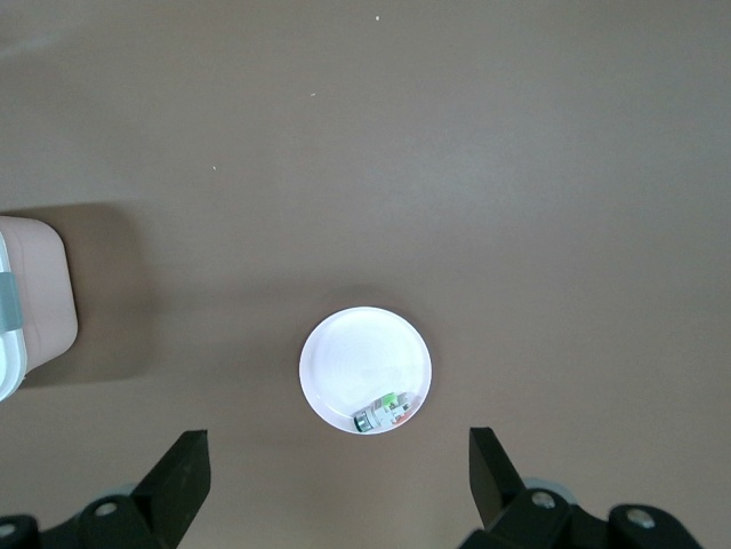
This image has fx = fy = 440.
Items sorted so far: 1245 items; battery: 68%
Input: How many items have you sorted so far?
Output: 1245 items
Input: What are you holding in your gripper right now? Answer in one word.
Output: Nothing
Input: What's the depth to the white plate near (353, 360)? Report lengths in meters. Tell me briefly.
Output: About 0.626 m.
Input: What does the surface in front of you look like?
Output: A plain, smooth grey-brown surface
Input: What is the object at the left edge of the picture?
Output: A pale box with a lid and a clip
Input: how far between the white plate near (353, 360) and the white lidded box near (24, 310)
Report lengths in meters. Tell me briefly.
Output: roughly 0.404 m
